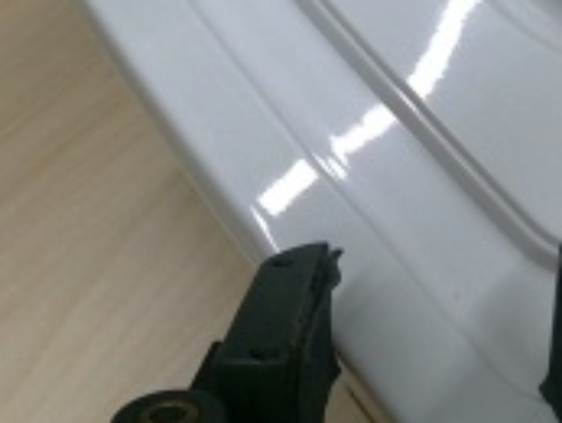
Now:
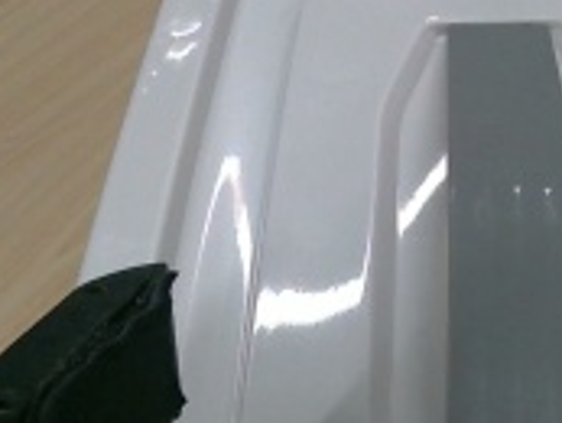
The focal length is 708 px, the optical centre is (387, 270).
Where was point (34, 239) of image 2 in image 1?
[84, 56]
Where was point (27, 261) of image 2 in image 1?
[77, 79]
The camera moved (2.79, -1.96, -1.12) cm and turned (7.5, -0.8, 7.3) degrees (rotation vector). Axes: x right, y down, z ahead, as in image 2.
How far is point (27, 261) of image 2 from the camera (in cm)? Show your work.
In image 1: (77, 79)
Lens distortion: small
Corrected for the turn = (77, 79) rotated by (-7.5, 0.8, -7.3) degrees = (80, 215)
Shift in x = 80 - 27 = 53 px
Pixels from centre = 80 - 387 = -307 px
Depth = (focal length · move right - pixels from centre · move ahead) / shift = (708 · 2.79 - (-307) · (-1.12)) / 53 = (1975.32 - 343.84) / 53 = 1631.48 / 53 = 30.8 cm
